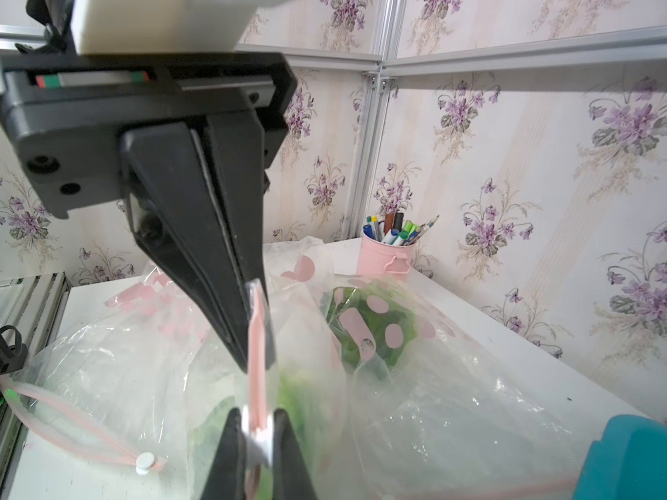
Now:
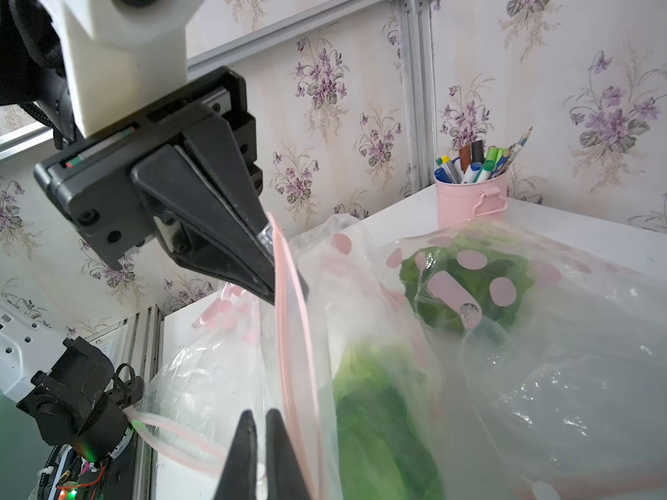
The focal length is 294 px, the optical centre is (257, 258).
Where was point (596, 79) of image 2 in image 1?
[484, 197]
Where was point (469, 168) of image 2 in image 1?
[389, 232]
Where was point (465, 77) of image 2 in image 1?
[402, 159]
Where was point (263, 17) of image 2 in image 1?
[255, 35]
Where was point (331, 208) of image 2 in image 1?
[270, 230]
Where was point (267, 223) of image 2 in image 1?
moved
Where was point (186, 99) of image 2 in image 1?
moved
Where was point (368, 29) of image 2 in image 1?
[340, 88]
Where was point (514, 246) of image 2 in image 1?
[408, 302]
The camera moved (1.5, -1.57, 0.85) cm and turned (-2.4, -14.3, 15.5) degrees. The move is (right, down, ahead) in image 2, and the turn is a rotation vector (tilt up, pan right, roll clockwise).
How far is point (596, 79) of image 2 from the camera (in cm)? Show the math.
Same point in image 1: (484, 197)
Lens distortion: small, but non-square pixels can throw off triangulation
Estimated depth ~ 41.0 cm
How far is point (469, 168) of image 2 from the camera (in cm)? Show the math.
Same point in image 1: (389, 232)
Lens distortion: small
With the camera's turn undone = (389, 232) rotated by (2.4, 14.3, -15.5) degrees = (475, 163)
Shift in x = 475 - 469 = 6 px, too small to triangulate
Estimated depth ~ 42.8 cm
